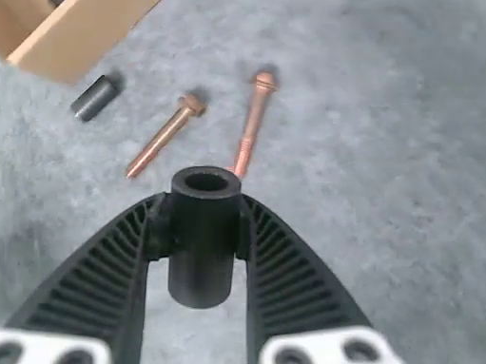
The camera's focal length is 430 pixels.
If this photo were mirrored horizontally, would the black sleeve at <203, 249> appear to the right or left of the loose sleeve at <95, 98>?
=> Left.
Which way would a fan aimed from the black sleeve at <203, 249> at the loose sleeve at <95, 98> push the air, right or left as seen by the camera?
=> Left.
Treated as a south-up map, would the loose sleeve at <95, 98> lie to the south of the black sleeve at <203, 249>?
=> Yes.
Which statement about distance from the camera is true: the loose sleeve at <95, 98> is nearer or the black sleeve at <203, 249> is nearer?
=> The black sleeve is nearer.
